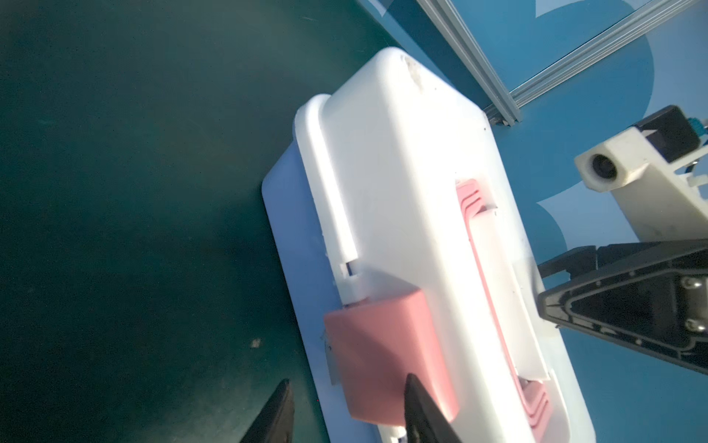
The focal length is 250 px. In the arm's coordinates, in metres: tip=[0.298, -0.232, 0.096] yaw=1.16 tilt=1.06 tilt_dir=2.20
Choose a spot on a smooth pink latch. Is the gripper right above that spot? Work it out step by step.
Smooth pink latch: pixel (382, 345)
Where the gripper would land: (256, 367)
Error right in the picture ≈ 0.007 m
Error up in the picture ≈ 0.011 m
Picture right, in the arm's axes = (cos(yaw), sin(yaw)) = (cos(1.16), sin(1.16)) = (0.399, 0.917)
Picture up, in the arm's axes = (-sin(yaw), cos(yaw)) = (-0.917, 0.399)
Move = error right × picture right + error up × picture up = 0.007 × (0.399, 0.917) + 0.011 × (-0.917, 0.399) = (-0.007, 0.011) m
New position = tip + move = (0.298, -0.232) + (-0.007, 0.011) = (0.291, -0.221) m
Length of the move = √((-0.007)² + 0.011²) = 0.013 m
Lined up (within 0.02 m)? 0.013 < 0.02, so yes
